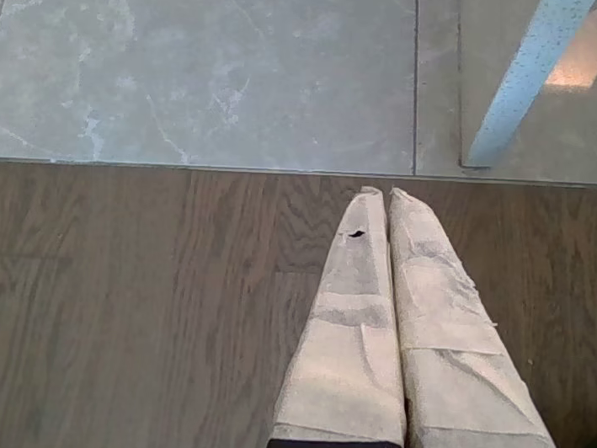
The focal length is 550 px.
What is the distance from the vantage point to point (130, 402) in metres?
0.679

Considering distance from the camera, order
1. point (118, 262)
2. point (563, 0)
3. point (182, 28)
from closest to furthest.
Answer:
point (563, 0)
point (118, 262)
point (182, 28)

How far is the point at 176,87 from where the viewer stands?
0.807 meters

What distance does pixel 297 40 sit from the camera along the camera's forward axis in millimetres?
817

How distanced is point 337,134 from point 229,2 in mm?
277

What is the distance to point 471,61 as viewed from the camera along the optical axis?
0.700 m

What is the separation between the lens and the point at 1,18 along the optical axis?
2.839 ft

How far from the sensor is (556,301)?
0.673 metres

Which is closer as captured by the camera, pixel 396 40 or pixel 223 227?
pixel 223 227

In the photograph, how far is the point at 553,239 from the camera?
2.280ft

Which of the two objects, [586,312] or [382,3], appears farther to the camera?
[382,3]

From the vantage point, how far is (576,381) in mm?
644

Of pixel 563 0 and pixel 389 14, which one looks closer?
pixel 563 0

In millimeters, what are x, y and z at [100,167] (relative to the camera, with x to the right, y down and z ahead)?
(-272, -77, 774)

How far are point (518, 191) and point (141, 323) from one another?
523mm

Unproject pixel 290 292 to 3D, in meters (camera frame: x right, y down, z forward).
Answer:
(-0.010, 0.089, 0.706)

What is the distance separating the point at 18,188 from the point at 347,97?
470mm

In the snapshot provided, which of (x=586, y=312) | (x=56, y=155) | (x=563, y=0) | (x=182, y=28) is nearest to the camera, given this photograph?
(x=563, y=0)

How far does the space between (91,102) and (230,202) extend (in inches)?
10.20

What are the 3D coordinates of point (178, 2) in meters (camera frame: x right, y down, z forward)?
(-0.181, -0.336, 0.853)

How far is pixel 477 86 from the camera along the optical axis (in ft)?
2.108

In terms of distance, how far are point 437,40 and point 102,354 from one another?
2.075 ft

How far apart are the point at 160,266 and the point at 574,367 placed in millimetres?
539
